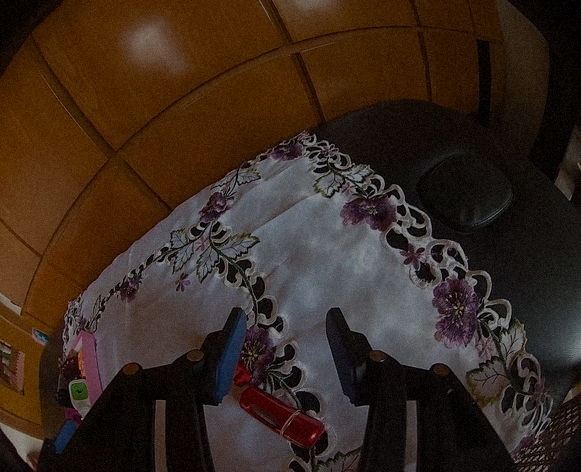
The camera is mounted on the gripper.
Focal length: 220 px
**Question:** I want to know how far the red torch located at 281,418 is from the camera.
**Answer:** 132 mm

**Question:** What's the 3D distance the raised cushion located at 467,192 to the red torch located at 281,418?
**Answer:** 299 mm

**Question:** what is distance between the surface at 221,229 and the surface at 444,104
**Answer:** 744 mm

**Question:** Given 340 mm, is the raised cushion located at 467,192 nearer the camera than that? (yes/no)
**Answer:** Yes

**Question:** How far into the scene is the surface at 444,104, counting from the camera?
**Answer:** 448 mm

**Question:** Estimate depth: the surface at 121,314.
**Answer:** 294 mm

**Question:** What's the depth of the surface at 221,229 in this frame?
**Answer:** 302 mm

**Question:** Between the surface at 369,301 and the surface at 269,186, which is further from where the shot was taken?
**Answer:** The surface at 269,186

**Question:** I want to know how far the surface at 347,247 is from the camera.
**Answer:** 218 mm

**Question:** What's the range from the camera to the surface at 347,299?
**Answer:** 191 mm

